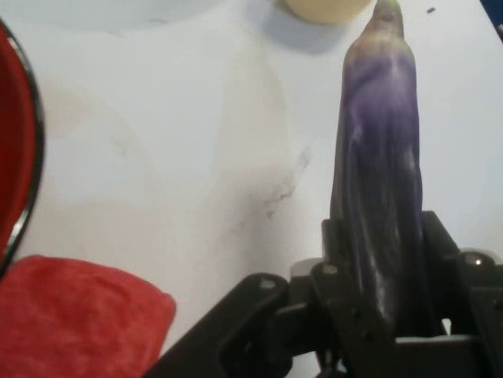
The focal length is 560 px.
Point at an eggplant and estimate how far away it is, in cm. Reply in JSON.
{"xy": [377, 182], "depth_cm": 16.6}
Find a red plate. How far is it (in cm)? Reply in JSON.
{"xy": [12, 130], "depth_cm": 24.8}
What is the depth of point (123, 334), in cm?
18.5
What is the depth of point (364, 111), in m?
0.173
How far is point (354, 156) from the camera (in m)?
0.171
